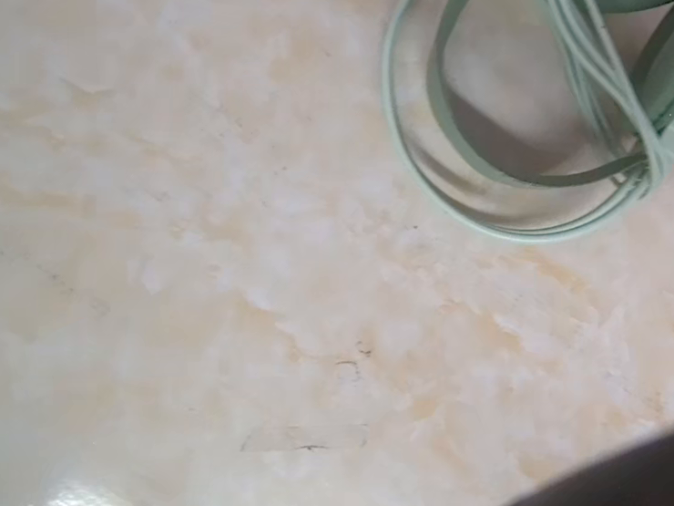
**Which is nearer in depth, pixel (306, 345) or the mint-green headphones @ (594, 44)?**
the mint-green headphones @ (594, 44)

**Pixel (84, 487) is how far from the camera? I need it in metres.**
0.361 m

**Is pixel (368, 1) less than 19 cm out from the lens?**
no

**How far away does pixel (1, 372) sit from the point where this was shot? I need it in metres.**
0.361 m

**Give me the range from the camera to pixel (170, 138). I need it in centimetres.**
36.8 cm

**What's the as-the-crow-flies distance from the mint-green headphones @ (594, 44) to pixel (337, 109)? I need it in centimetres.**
15.3 cm

